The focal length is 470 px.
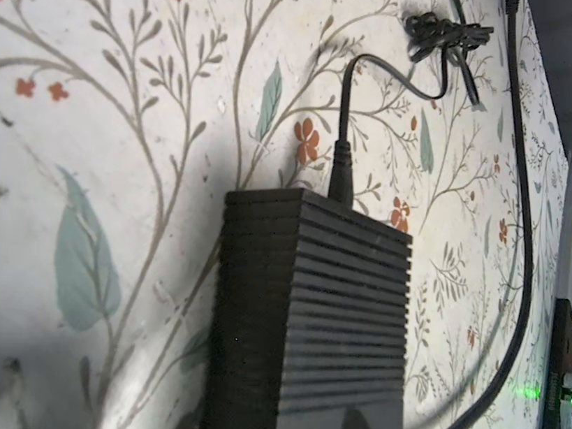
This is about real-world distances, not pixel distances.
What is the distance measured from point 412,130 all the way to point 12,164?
193mm

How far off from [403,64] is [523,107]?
244mm

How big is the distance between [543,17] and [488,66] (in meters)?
0.232

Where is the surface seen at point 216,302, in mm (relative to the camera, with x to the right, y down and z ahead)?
(-19, 22, 132)

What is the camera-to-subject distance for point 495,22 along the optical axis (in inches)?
14.65

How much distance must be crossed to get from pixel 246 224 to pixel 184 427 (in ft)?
0.167

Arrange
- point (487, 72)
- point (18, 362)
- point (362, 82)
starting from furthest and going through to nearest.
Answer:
point (487, 72), point (362, 82), point (18, 362)

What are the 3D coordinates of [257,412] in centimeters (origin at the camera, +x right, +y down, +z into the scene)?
(-0.7, 4.3, 11.4)

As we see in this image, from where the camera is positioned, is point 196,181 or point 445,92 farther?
point 445,92

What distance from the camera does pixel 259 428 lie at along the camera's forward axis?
11.3cm

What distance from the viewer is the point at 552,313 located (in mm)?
456

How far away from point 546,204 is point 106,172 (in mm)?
465

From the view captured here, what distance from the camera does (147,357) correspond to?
4.53 inches

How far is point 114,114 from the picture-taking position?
10.9cm

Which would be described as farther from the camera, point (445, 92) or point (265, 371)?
point (445, 92)

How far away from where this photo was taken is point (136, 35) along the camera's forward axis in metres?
0.114

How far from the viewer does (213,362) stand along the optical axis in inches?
5.01

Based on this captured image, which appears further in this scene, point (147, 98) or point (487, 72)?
point (487, 72)

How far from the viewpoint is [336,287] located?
13.1 cm

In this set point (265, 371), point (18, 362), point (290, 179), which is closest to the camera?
point (18, 362)

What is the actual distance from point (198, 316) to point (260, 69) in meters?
0.075

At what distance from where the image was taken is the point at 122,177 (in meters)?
0.111

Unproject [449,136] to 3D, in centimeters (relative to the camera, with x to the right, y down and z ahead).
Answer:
(9.6, -4.4, 27.9)
